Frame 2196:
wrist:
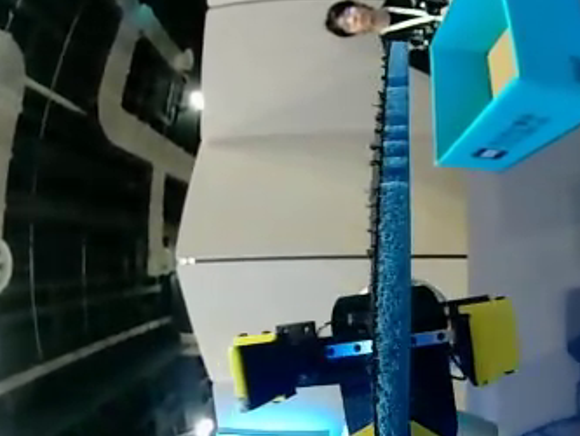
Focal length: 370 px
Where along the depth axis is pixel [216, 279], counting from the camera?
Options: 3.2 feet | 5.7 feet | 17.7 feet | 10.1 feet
5.7 feet
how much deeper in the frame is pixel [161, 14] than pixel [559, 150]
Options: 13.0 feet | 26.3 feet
13.0 feet
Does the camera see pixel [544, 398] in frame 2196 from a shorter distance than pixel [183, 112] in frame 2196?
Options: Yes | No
Yes
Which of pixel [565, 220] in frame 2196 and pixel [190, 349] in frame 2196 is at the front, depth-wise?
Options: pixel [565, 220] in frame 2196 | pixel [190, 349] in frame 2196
pixel [565, 220] in frame 2196
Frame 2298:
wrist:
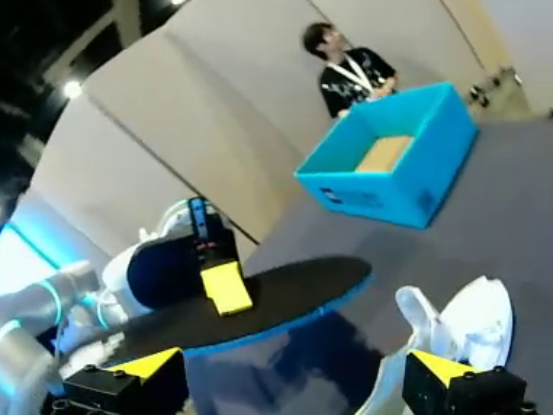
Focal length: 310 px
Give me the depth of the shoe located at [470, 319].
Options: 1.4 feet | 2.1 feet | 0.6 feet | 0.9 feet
0.9 feet
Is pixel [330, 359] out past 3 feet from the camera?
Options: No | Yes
No
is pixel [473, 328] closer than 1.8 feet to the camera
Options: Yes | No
Yes
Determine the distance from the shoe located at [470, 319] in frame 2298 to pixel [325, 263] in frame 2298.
0.7 feet.
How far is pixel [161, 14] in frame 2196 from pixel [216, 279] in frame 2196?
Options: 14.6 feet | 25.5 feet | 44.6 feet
14.6 feet
